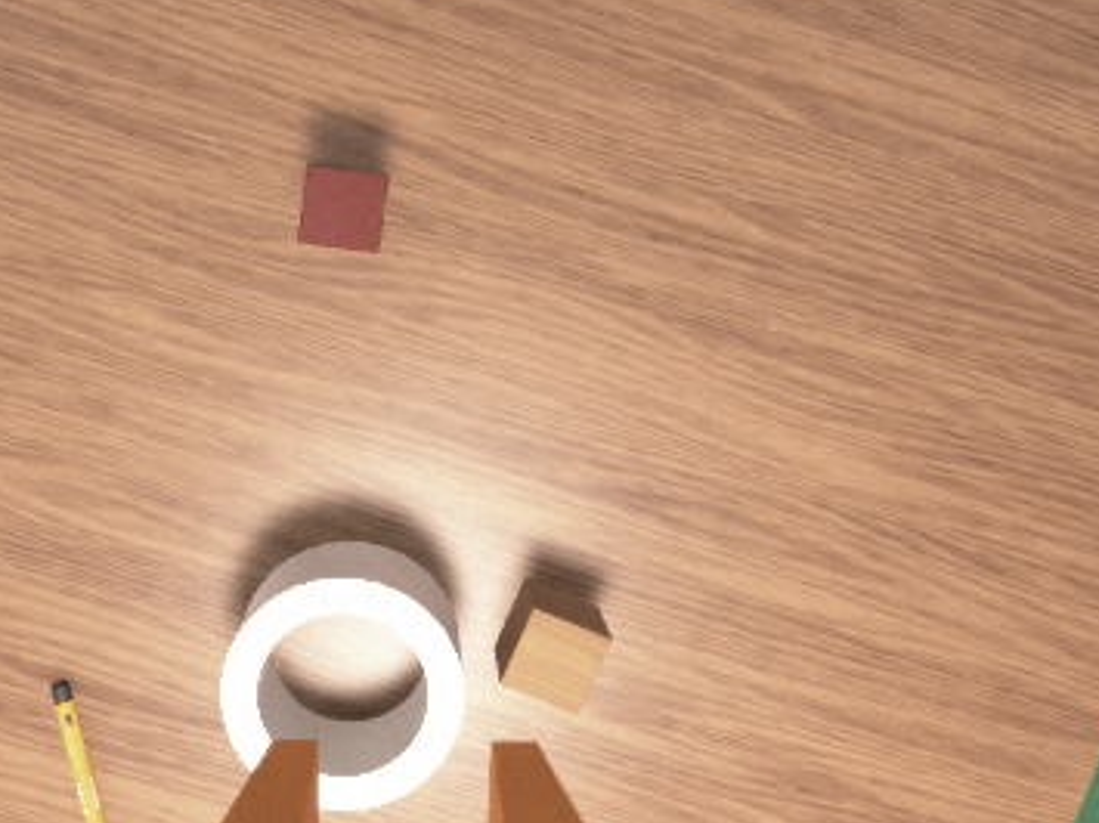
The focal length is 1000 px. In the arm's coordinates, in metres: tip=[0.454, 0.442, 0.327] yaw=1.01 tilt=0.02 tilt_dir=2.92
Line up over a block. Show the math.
Block: pixel (552, 645)
Spot straight below the gripper: (416, 372)
Error right in the image ≈ 0.063 m
Error up in the image ≈ -0.117 m
Image right, in the arm's axes = (cos(yaw), sin(yaw)) = (cos(1.01), sin(1.01)) = (0.532, 0.847)
Image up, in the arm's axes = (-sin(yaw), cos(yaw)) = (-0.847, 0.532)
Move = error right × image right + error up × image up = 0.063 × (0.532, 0.847) + (-0.117) × (-0.847, 0.532) = (0.133, -0.009) m
Goal = tip + move = (0.454, 0.442) + (0.133, -0.009) = (0.587, 0.433) m
Distance to move = √(0.133² + (-0.009)²) = 0.133 m
Lined up already (within 0.02 m)? 0.133 ≥ 0.02, so no
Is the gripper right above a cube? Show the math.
Cube: pixel (342, 208)
Spot straight below the gripper: (416, 372)
Error right in the image ≈ -0.033 m
Error up in the image ≈ 0.077 m
Image right, in the arm's axes = (cos(yaw), sin(yaw)) = (cos(1.01), sin(1.01)) = (0.532, 0.847)
Image up, in the arm's axes = (-sin(yaw), cos(yaw)) = (-0.847, 0.532)
Move = error right × image right + error up × image up = -0.033 × (0.532, 0.847) + 0.077 × (-0.847, 0.532) = (-0.083, 0.013) m
Goal = tip + move = (0.454, 0.442) + (-0.083, 0.013) = (0.371, 0.455) m
Distance to move = √((-0.083)² + 0.013²) = 0.084 m
Lined up (within 0.02 m)? 0.084 ≥ 0.02, so no
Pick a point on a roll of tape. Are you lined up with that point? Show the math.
Roll of tape: pixel (369, 744)
Spot straight below the gripper: (416, 372)
Error right in the image ≈ -0.020 m
Error up in the image ≈ -0.173 m
Image right, in the arm's axes = (cos(yaw), sin(yaw)) = (cos(1.01), sin(1.01)) = (0.532, 0.847)
Image up, in the arm's axes = (-sin(yaw), cos(yaw)) = (-0.847, 0.532)
Move = error right × image right + error up × image up = -0.020 × (0.532, 0.847) + (-0.173) × (-0.847, 0.532) = (0.136, -0.109) m
Goal = tip + move = (0.454, 0.442) + (0.136, -0.109) = (0.590, 0.333) m
Distance to move = √(0.136² + (-0.109)²) = 0.174 m
Lined up (within 0.02 m)? 0.174 ≥ 0.02, so no
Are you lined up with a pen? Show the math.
Pen: pixel (78, 759)
Spot straight below the gripper: (416, 372)
Error right in the image ≈ -0.162 m
Error up in the image ≈ -0.190 m
Image right, in the arm's axes = (cos(yaw), sin(yaw)) = (cos(1.01), sin(1.01)) = (0.532, 0.847)
Image up, in the arm's axes = (-sin(yaw), cos(yaw)) = (-0.847, 0.532)
Move = error right × image right + error up × image up = -0.162 × (0.532, 0.847) + (-0.190) × (-0.847, 0.532) = (0.075, -0.238) m
Goal = tip + move = (0.454, 0.442) + (0.075, -0.238) = (0.529, 0.204) m
Distance to move = √(0.075² + (-0.238)²) = 0.250 m
Lined up (within 0.02 m)? 0.250 ≥ 0.02, so no
